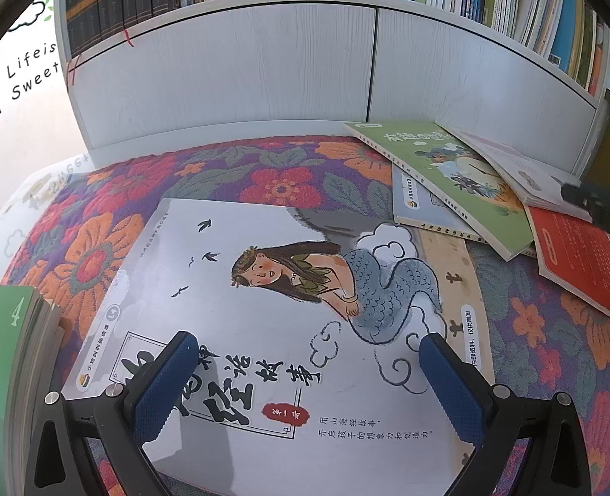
Looking at this photo, is the surface at (x=149, y=222) or the surface at (x=325, y=77) farther from where the picture was taken?
a: the surface at (x=325, y=77)
b: the surface at (x=149, y=222)
a
Looking at this photo, is the surface at (x=429, y=289) or the surface at (x=509, y=178) farther from where the picture was taken?
a: the surface at (x=429, y=289)
b: the surface at (x=509, y=178)
b
Looking at this photo, is the surface at (x=488, y=246) or the surface at (x=119, y=184) farther from where the picture was taken?
a: the surface at (x=488, y=246)
b: the surface at (x=119, y=184)
b
At what distance from the camera does the surface at (x=278, y=186) appear?
a: 7.6 in
b: 10.9 in
c: 3.7 in
d: 5.3 in
a
Find the distance between the surface at (x=429, y=289) and the surface at (x=325, y=77).
a: 2.8 in
b: 5.7 in
c: 11.5 in
d: 23.1 in
c
